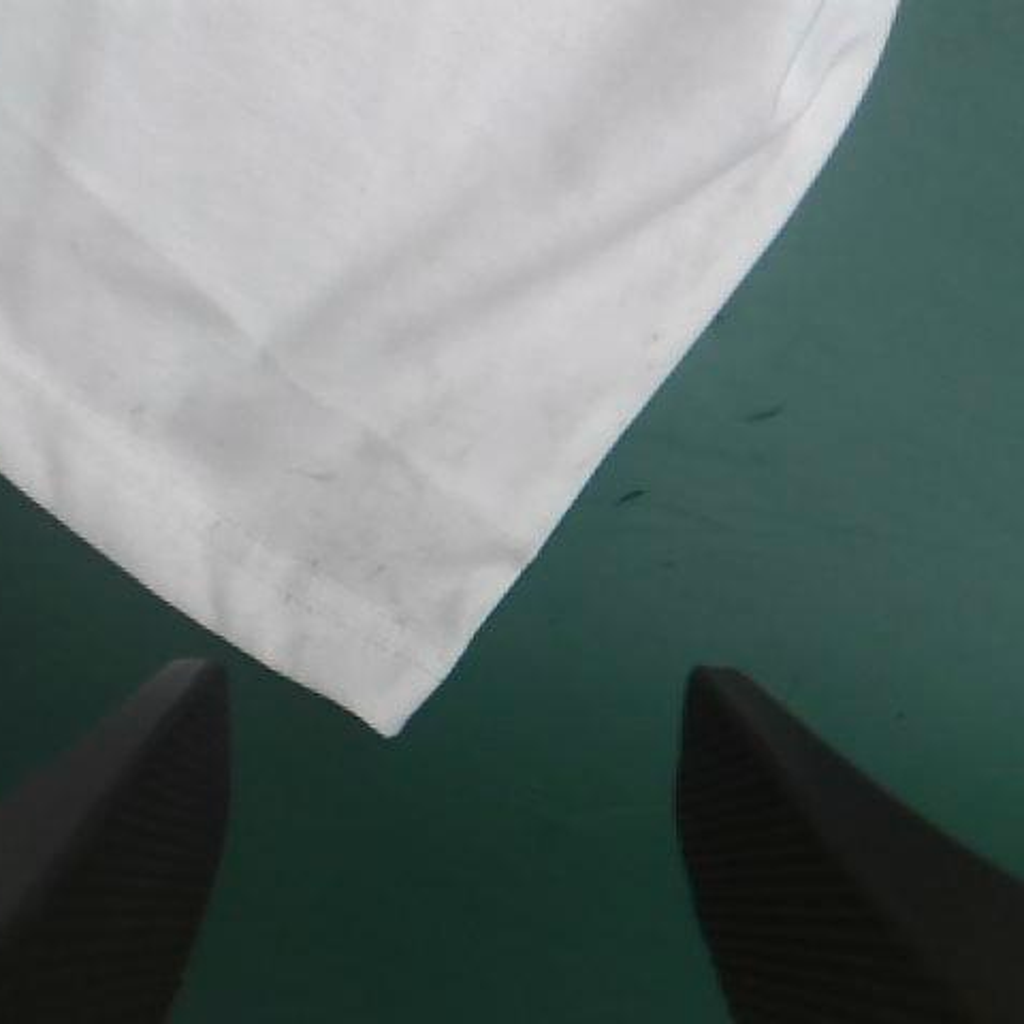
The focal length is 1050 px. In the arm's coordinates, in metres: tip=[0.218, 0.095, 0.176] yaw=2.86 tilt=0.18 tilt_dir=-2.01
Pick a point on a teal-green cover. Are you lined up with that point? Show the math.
Teal-green cover: pixel (873, 427)
Where the gripper would land: (436, 539)
Gap right in the image: about 0.090 m
Gap up in the image: about 0.024 m
Image right, in the arm's axes = (cos(yaw), sin(yaw)) = (cos(2.86), sin(2.86)) = (-0.961, 0.278)
Image up, in the arm's axes = (-sin(yaw), cos(yaw)) = (-0.278, -0.961)
Move = gap right * image right + gap up * image up = 0.090 * (-0.961, 0.278) + 0.024 * (-0.278, -0.961) = (-0.093, 0.002) m
Goal = tip + move = (0.218, 0.095) + (-0.093, 0.002) = (0.125, 0.097) m
Distance to move = sqrt((-0.093)^2 + 0.002^2) = 0.093 m
Lined up (within 0.02 m)? 0.093 >= 0.02, so no
